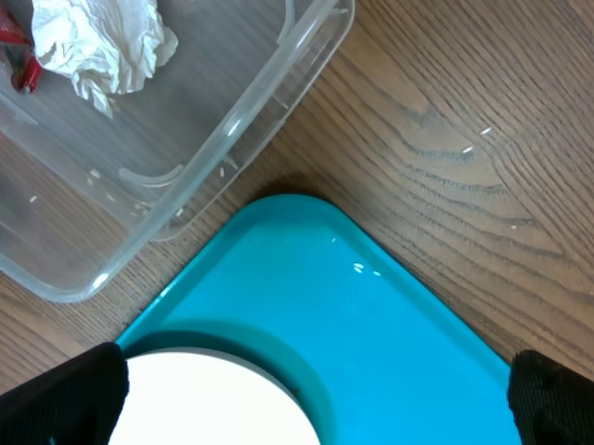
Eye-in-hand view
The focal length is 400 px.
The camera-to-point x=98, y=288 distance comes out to 164 millimetres.
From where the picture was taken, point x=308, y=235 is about 258 millimetres away.
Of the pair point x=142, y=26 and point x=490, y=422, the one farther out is point x=490, y=422.
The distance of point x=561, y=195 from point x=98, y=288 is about 261 millimetres.
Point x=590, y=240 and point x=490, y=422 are 149 millimetres apart.
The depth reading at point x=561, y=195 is 242 millimetres.
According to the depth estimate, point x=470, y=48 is 225 millimetres from the camera.
